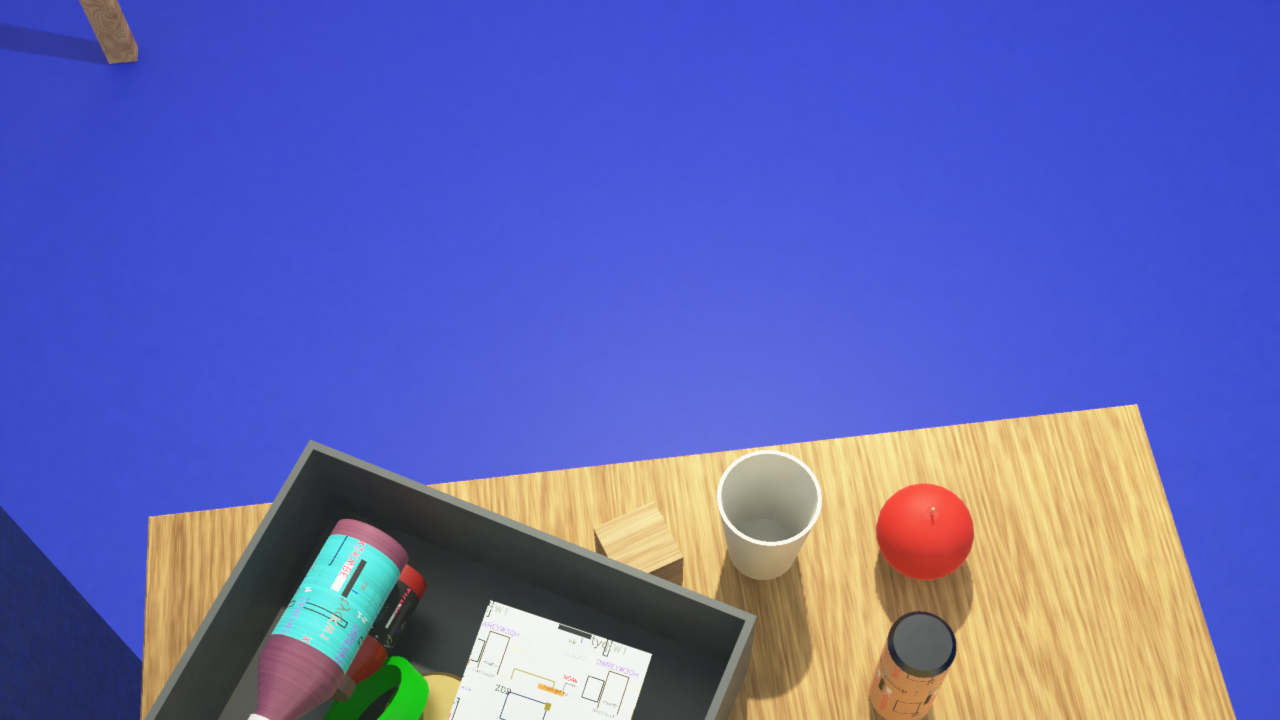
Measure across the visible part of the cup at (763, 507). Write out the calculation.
Physical size ≈ 10.8 cm
Opposite edges: (733, 564), (792, 456)
Apparent size = sqrt((792 - 733)^2 + (564 - 456)^2) = 123 px
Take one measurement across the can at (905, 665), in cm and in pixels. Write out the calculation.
Physical size ≈ 5.1 cm
Opposite edges: (880, 655), (943, 680)
Apparent size = sqrt((943 - 880)^2 + (680 - 655)^2) = 68 px
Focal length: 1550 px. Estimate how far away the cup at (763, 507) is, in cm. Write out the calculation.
Distance = focal length * physical size / apparent size = 1550 * 10.8 / 123 = 136.1 cm
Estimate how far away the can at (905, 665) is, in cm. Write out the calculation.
Distance = focal length * physical size / apparent size = 1550 * 5.1 / 68 = 116.2 cm
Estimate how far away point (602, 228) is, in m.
2.563
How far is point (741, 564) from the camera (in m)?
1.335
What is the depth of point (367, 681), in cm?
128.2
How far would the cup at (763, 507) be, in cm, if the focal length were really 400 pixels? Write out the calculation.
Distance = focal length * physical size / apparent size = 400 * 10.8 / 123 = 35.1 cm
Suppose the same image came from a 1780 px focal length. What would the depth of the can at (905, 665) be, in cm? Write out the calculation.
Distance = focal length * physical size / apparent size = 1780 * 5.1 / 68 = 133.5 cm
